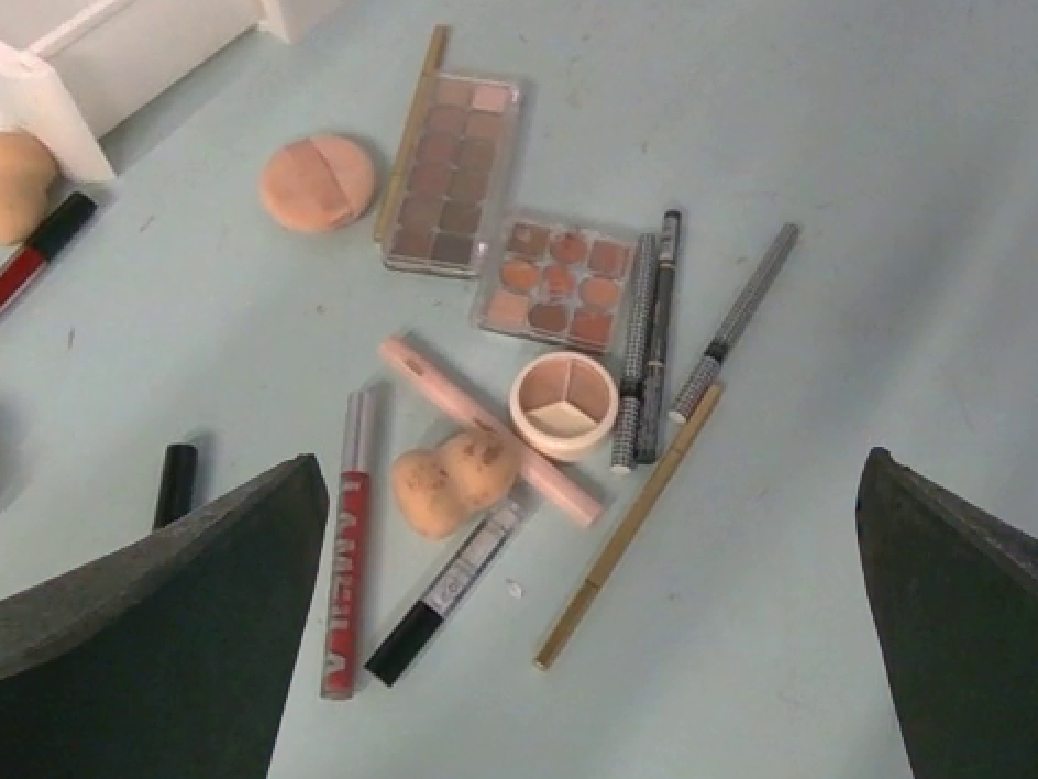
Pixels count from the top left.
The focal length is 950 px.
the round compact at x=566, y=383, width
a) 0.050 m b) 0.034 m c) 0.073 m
a
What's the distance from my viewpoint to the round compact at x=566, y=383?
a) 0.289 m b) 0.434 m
b
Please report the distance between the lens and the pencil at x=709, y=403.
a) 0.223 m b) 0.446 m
b
